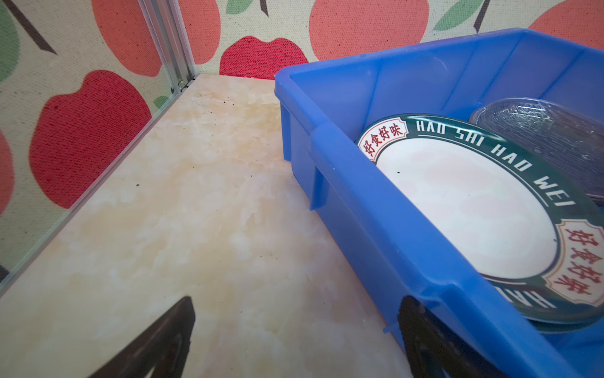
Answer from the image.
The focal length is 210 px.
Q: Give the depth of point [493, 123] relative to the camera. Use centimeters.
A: 25.9 cm
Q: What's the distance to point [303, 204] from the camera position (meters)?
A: 0.206 m
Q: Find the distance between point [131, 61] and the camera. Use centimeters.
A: 31.5 cm
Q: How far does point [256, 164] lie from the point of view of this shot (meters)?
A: 0.239 m
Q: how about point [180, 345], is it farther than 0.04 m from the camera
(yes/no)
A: yes
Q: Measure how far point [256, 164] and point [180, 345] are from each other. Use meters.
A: 0.176 m
